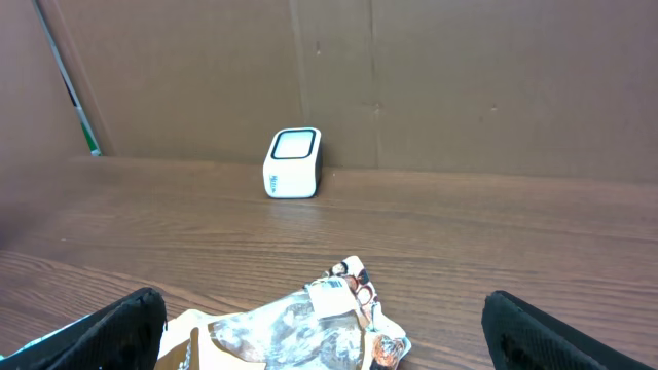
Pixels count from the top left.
Q1. From the camera, how far is the white printed label (cm)?
A1. 30.9 centimetres

Q2. Give me the width of the white printed label, please. (in cm)
A2. 3.8 centimetres

